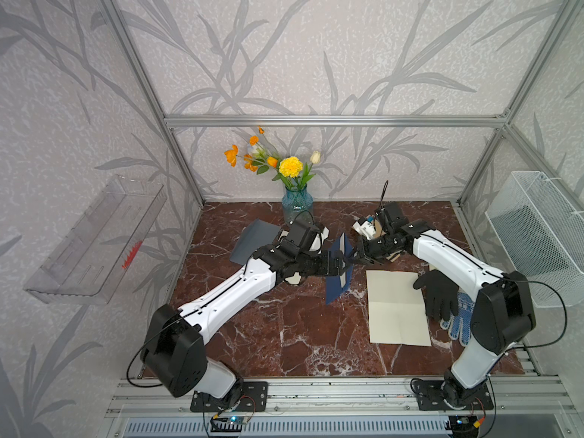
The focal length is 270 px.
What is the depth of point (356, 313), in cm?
90.8
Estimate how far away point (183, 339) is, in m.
0.410
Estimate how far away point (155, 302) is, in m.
0.943
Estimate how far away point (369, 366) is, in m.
0.803
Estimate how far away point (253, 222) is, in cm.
112.7
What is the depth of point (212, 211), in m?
1.201
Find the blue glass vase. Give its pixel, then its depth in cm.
(297, 206), 104.7 cm
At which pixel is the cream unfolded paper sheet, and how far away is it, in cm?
(399, 321), 88.7 cm
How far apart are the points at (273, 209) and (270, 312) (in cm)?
46.6
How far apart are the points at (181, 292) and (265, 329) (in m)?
0.336
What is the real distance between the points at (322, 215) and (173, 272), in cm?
63.0
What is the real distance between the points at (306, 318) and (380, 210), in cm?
43.4
